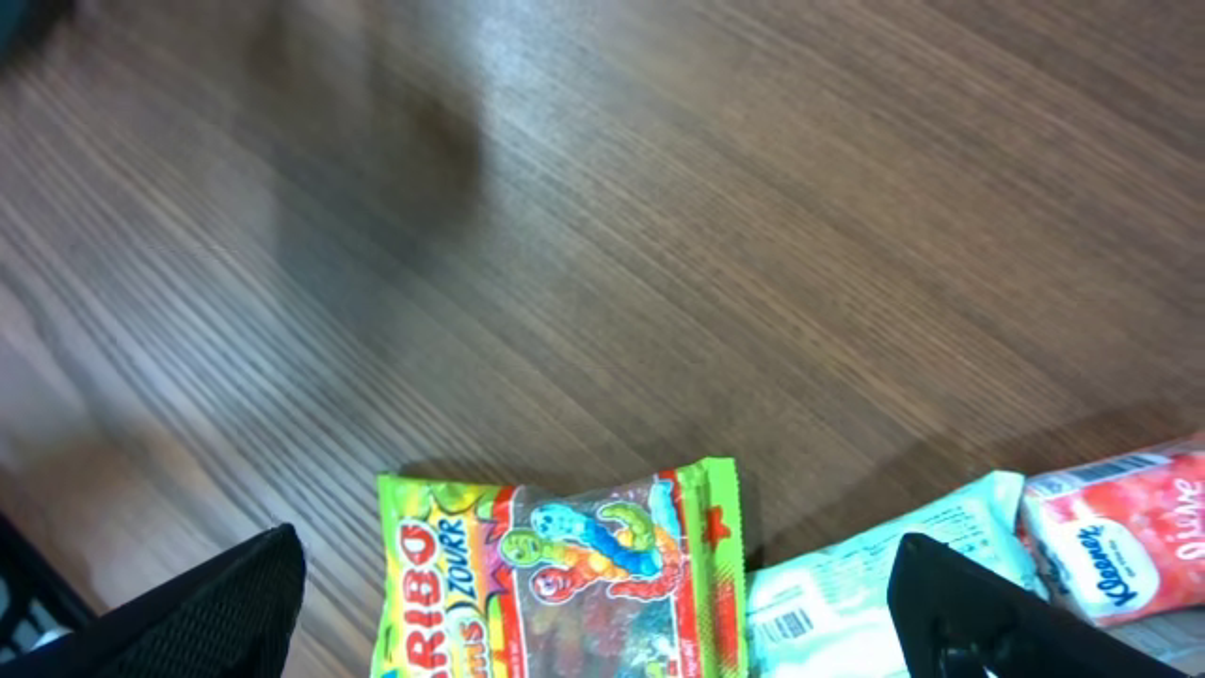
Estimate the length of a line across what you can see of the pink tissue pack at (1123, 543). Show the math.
Physical span ≈ 5.3 cm
Edges: (1105, 460), (1139, 616)
Span in pixels = sqrt((1139 - 1105)^2 + (616 - 460)^2) = 160 px
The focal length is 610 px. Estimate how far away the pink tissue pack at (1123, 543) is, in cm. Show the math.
Depth = focal length * physical span / span in pixels = 610 * 5.3 / 160 = 20.2 cm
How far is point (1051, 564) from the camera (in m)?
0.222
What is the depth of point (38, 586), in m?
0.345
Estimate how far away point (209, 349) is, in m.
0.336
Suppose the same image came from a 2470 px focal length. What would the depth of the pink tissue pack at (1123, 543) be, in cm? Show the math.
Depth = focal length * physical span / span in pixels = 2470 * 5.3 / 160 = 81.8 cm
